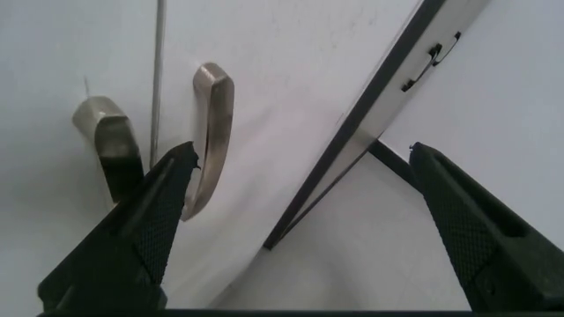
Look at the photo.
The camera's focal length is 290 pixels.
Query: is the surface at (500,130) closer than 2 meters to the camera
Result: yes
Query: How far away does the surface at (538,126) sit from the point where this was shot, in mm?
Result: 735 millimeters
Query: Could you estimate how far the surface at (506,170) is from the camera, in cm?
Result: 81.3 centimeters
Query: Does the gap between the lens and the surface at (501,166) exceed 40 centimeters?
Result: yes
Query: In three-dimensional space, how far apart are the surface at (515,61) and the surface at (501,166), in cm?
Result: 28.9 centimeters
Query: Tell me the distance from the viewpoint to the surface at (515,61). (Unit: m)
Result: 0.723 meters
